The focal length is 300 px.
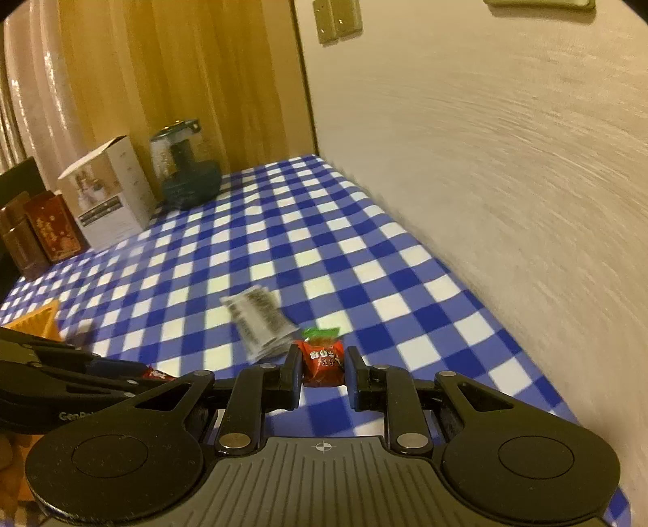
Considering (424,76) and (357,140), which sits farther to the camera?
(357,140)

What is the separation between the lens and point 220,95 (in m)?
0.520

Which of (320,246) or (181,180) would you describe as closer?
(320,246)

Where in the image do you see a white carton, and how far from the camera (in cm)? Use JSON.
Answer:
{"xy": [109, 194], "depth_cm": 43.9}

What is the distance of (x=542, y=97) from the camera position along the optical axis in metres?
0.120

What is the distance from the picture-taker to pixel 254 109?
1.843 feet

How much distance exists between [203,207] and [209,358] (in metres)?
0.364

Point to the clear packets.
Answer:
(259, 320)

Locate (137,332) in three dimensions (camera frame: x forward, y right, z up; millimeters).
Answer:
(299, -211, -58)

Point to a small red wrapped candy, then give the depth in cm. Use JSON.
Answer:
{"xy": [322, 368], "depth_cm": 13.1}

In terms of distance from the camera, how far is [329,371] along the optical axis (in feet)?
0.429

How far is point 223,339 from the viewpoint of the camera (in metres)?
0.273

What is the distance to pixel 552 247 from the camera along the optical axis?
0.158 m

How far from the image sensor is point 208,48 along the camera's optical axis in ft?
1.471

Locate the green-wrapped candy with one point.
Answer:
(321, 333)

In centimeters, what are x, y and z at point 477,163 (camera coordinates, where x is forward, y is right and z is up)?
(20.7, 12.4, 9.4)

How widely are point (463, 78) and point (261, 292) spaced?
0.858 ft

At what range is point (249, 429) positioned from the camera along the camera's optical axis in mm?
61

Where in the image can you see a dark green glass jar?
(186, 170)

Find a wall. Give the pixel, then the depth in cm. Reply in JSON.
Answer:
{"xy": [486, 182], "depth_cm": 20.6}

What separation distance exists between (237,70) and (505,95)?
21.84 inches

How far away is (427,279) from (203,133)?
0.545m
